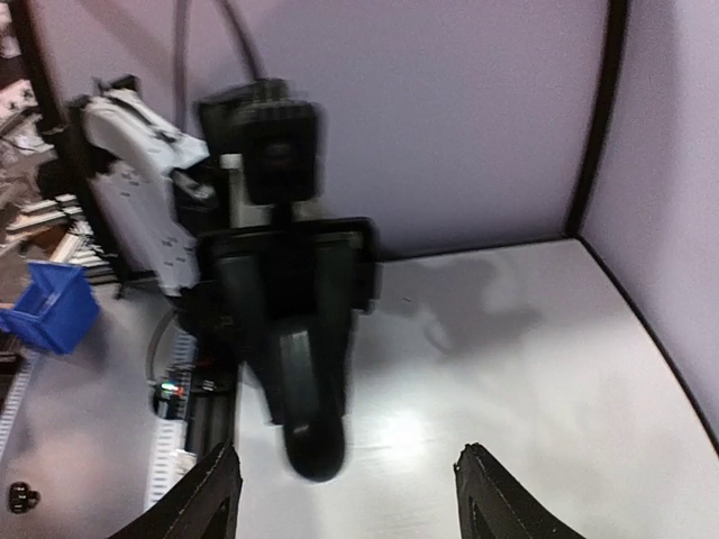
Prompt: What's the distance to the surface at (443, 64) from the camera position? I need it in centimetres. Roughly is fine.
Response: 56 cm.

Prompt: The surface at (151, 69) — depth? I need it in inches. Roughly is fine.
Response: 20 in.

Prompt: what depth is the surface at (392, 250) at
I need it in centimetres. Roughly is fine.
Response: 79 cm.

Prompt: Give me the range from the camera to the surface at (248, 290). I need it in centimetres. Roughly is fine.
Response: 17 cm.

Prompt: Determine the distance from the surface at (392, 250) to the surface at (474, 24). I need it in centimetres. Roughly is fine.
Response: 47 cm.

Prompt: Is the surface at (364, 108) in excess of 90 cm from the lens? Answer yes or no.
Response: No.

